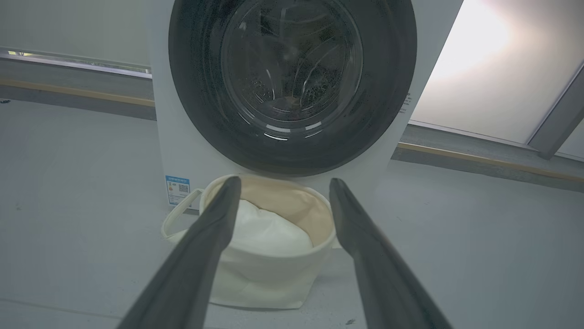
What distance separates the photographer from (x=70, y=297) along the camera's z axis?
47.0 centimetres

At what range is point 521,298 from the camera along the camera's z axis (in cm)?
62.9

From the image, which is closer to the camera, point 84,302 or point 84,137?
point 84,302

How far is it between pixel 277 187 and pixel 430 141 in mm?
1166

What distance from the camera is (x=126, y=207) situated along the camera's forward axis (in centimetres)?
72.0

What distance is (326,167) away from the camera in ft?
1.84

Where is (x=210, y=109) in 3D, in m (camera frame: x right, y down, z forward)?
(-0.175, -0.108, 0.500)

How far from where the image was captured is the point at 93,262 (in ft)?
1.79

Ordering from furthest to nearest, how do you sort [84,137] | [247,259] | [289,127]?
[84,137] > [289,127] > [247,259]

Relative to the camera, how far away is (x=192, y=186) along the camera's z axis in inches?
26.13

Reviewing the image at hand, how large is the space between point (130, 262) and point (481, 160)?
1783 mm

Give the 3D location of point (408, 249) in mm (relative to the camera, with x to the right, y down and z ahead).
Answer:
(401, 307, 744)

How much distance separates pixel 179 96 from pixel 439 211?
41.54 inches

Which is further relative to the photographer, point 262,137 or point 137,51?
point 137,51

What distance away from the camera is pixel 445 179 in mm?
1180

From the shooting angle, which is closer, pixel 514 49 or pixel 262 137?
pixel 262 137

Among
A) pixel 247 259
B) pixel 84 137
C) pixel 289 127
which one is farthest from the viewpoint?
pixel 84 137

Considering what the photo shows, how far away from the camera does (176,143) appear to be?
586 millimetres

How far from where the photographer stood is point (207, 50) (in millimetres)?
456

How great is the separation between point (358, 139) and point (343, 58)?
0.591 ft

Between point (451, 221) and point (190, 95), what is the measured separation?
104.5 centimetres

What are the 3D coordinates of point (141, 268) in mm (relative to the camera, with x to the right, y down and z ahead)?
(-372, 279, 556)

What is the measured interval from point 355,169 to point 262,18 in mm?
431
